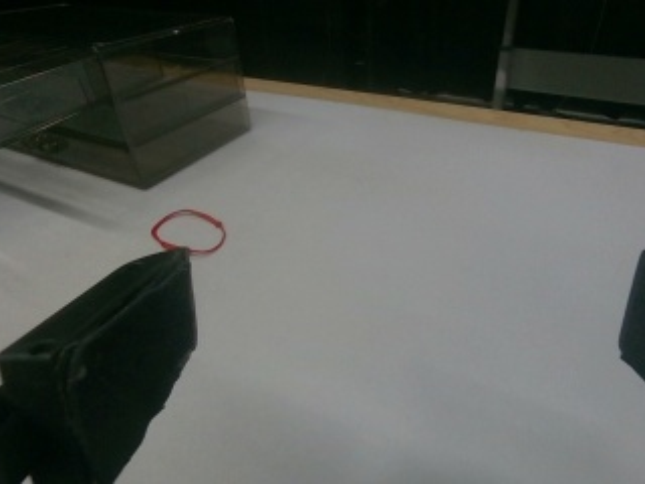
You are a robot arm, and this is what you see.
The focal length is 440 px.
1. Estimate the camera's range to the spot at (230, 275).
about 265 mm
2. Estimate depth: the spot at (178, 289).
about 83 mm
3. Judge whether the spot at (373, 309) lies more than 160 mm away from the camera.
yes
